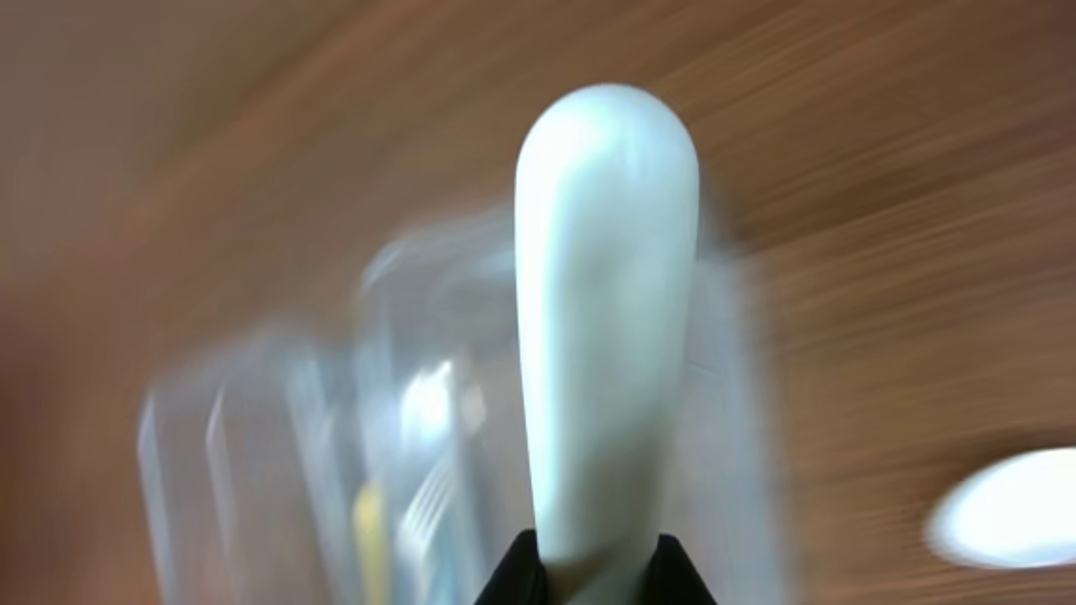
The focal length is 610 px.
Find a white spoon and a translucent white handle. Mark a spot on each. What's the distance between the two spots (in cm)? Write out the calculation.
White spoon: at (1058, 506), depth ~ 20.7 cm
Translucent white handle: at (607, 162), depth ~ 6.5 cm
Difference in the image plane ~ 17.5 cm
Depth difference = 20.7 - 6.5 = 14.2 cm
Total distance = sqrt(difference in the image plane**2 + depth difference**2) = sqrt(17.5**2 + 14.2**2) = 22.5 cm
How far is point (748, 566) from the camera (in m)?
0.263
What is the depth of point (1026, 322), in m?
0.222
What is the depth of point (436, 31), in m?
0.348
